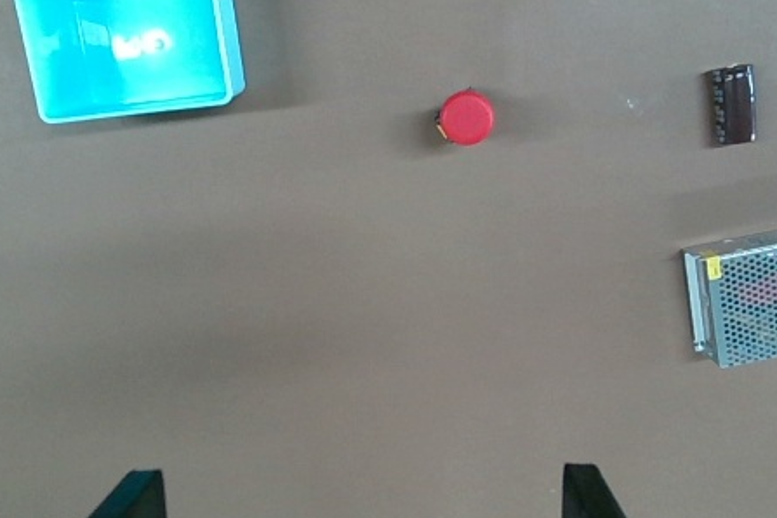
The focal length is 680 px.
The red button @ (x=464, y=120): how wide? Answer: About 39 mm.
